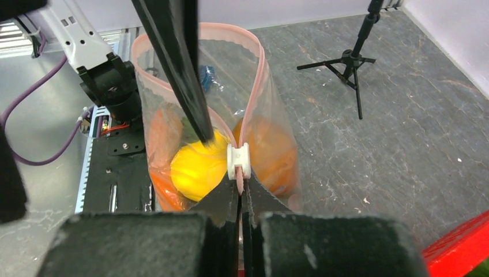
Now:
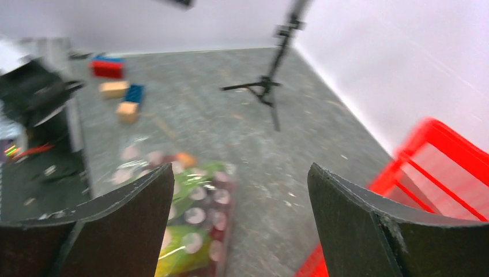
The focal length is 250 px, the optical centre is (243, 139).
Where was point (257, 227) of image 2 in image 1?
hidden
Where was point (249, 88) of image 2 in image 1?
[330, 66]
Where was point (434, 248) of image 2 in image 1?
on the gripper
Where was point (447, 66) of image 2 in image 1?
out of view
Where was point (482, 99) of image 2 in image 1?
out of view
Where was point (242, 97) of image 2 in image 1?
[321, 77]
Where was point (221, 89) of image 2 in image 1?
[297, 68]
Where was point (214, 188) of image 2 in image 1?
hidden
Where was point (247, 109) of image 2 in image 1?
[324, 91]
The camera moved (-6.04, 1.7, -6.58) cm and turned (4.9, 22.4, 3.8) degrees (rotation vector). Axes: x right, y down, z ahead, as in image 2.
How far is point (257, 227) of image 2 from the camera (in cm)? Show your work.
In image 1: hidden, so can't triangulate
Depth by eye ≈ 45.9 cm
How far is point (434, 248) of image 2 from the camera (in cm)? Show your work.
In image 1: it moves with the camera, so can't triangulate
Depth by eye ≈ 5.2 cm
